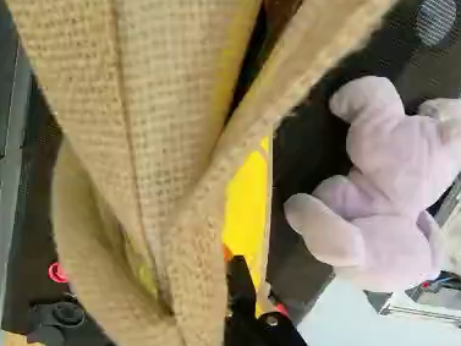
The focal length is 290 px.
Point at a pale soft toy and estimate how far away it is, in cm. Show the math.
Position in the image: (363, 221)
Edge pixels: (349, 278), (402, 106)
Size in pixels = √((402 - 349)² + (278 - 106)²) = 180 px
True size ≈ 23.3 cm
Depth = focal length · true size / size in pixels = 290 · 23.3 / 180 = 37.5 cm
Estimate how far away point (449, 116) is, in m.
0.371
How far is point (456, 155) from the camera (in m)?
0.338
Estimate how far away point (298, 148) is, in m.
0.470
